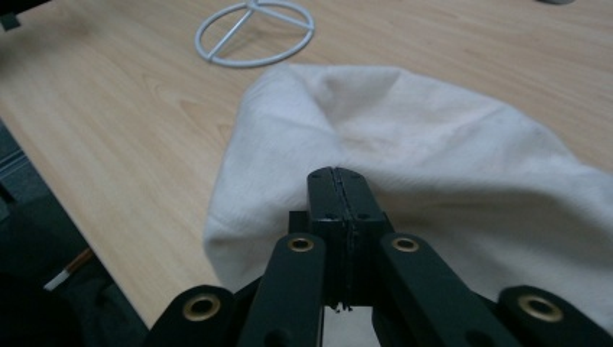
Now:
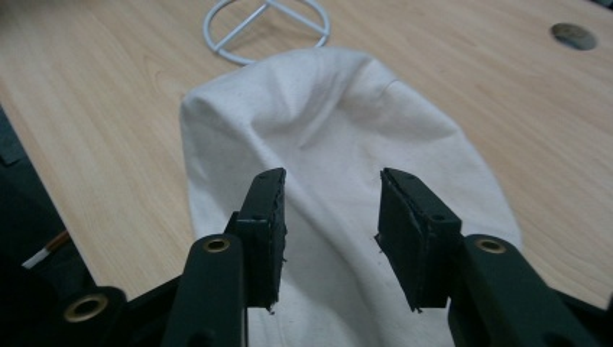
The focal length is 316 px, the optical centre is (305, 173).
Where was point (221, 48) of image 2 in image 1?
[214, 56]
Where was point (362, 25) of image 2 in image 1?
[344, 17]
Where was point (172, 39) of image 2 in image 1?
[167, 56]
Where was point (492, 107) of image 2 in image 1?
[484, 66]
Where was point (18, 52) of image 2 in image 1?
[26, 90]
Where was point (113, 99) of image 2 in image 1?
[117, 114]
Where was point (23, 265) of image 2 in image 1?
[45, 287]
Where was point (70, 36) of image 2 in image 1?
[72, 69]
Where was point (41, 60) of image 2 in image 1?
[47, 92]
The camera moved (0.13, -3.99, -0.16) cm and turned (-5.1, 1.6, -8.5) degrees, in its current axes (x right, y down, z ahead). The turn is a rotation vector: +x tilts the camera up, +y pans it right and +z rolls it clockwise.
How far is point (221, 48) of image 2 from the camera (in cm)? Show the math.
Match in image 1: (214, 56)
Lens distortion: small
With the camera's turn undone = (214, 56) rotated by (5.1, -1.6, 8.5) degrees = (222, 8)
Parallax in y = 8 - 48 = -40 px
Pixels from centre = 8 - 173 = -165 px
Depth = (focal length × move down - pixels from centre × move ahead) / parallax = (316 × (-3.99) - (-165) × (-0.16)) / (-40) = (-1260.84 - 26.4) / (-40) = -1287.24 / (-40) = 32.2 cm
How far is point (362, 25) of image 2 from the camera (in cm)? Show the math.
Match in image 1: (344, 17)
Lens distortion: small
With the camera's turn undone = (344, 17) rotated by (5.1, -1.6, 8.5) degrees = (363, -11)
Parallax in y = -11 - 25 = -36 px
Pixels from centre = -11 - 173 = -184 px
Depth = (focal length × move down - pixels from centre × move ahead) / parallax = (316 × (-3.99) - (-184) × (-0.16)) / (-36) = (-1260.84 - 29.44) / (-36) = -1290.28 / (-36) = 35.8 cm
